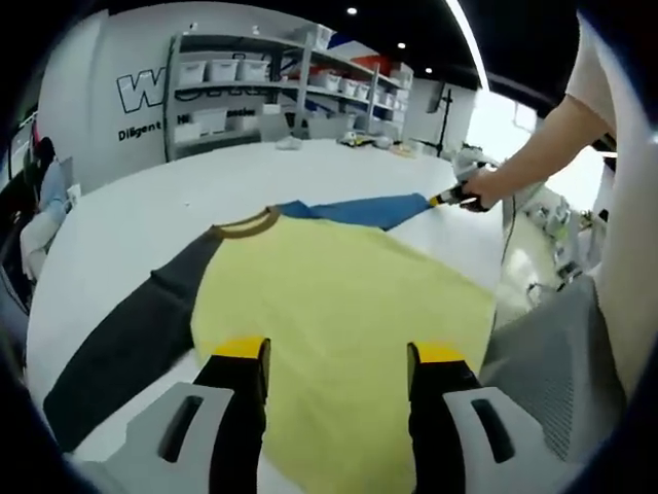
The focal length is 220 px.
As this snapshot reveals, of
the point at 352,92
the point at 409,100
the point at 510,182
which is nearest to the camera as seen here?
the point at 510,182

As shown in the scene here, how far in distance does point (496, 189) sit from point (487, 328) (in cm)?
29.5

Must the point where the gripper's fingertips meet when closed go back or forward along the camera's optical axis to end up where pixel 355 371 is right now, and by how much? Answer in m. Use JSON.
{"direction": "forward", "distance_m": 0.063}

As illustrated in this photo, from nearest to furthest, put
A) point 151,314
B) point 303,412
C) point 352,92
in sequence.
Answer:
point 303,412 < point 151,314 < point 352,92

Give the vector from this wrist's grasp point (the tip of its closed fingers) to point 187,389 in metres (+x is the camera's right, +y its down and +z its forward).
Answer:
(-0.050, 0.001, -0.072)

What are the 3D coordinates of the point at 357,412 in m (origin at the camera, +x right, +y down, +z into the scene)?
(0.021, 0.146, 0.151)

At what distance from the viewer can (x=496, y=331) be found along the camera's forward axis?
9.20 inches

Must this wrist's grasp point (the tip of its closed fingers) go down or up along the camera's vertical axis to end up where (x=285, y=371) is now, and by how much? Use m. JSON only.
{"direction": "down", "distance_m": 0.066}

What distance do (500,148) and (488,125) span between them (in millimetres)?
650

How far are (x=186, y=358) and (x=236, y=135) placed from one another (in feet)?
7.524

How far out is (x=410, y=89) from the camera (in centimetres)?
434.0

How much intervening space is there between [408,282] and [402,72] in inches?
216.37

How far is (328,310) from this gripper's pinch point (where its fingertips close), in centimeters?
12.4

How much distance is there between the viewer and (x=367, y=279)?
29.6cm

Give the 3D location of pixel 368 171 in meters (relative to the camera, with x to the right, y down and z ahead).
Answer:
(0.133, -0.280, 0.776)

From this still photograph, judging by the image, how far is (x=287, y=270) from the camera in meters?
0.291

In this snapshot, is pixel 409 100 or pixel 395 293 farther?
pixel 409 100

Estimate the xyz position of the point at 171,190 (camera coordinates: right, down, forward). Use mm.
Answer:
(-450, -154, 470)

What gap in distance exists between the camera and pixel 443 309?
0.264 m

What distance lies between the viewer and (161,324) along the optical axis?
0.180 m

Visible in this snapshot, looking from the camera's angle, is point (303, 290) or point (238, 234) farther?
point (238, 234)

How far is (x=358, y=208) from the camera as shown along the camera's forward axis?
0.480 meters

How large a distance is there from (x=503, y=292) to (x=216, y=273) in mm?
2200

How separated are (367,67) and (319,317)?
499.3 cm

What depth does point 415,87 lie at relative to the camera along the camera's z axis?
426.4cm

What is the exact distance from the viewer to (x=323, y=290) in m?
0.270

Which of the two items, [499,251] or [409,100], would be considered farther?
[409,100]
